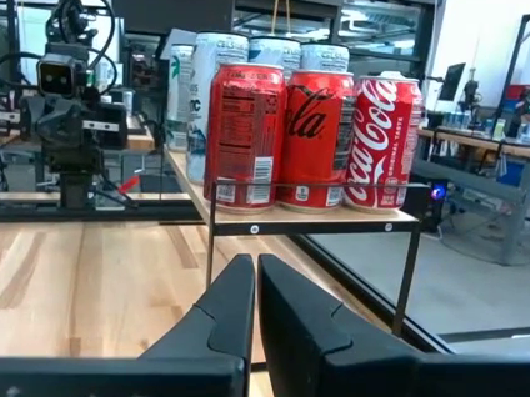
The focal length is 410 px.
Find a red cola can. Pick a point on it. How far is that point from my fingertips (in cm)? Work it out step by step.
Where the fingertips would meet: pixel (263, 274), depth ≈ 10.9 cm
Red cola can: pixel (389, 114), depth ≈ 36.6 cm
Ahead = object depth - fingertip depth = 36.6 - 10.9 = 25.7 cm
Right of the fingertips ≈ 13.9 cm
Down from the fingertips ≈ -10.1 cm
Distance = √(ahead² + right² + down²) = √(25.7² + 13.9² + (-10.1)²) = 30.9 cm
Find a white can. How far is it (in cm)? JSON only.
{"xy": [324, 58], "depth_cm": 43.4}
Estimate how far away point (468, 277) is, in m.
2.435
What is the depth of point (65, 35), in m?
0.596
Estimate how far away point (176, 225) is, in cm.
75.0
